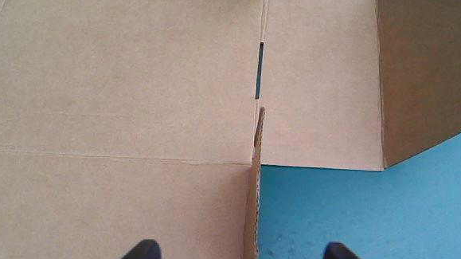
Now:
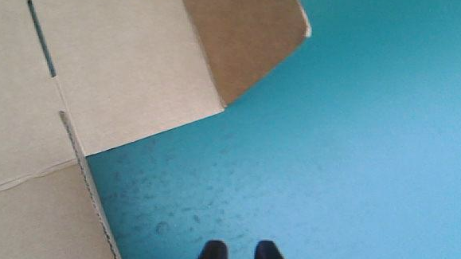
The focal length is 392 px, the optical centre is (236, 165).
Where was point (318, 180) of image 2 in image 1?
[379, 194]
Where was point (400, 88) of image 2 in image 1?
hidden
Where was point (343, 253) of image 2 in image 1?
out of view
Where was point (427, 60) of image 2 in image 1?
hidden
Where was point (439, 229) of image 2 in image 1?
out of view
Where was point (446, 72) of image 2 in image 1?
out of view
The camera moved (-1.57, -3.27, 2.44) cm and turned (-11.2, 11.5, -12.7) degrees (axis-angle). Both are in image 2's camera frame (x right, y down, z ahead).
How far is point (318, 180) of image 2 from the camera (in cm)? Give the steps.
Same point in image 1: (379, 194)
Lens distortion: small
Without the rotation = (379, 194) rotated by (11.2, -11.5, 12.7) degrees = (294, 139)
Disparity in y = 139 - 180 = -41 px
Pixels from centre = 139 - 165 = -26 px
Depth = (focal length * move down - pixels from centre * move ahead) / disparity = (392 * (-3.27) - (-26) * 2.44) / (-41) = (-1281.84 - (-63.44)) / (-41) = -1218.4 / (-41) = 29.7 cm
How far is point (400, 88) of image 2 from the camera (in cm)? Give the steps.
Same point in image 1: hidden, so can't triangulate
Estimated depth ~ 32.0 cm
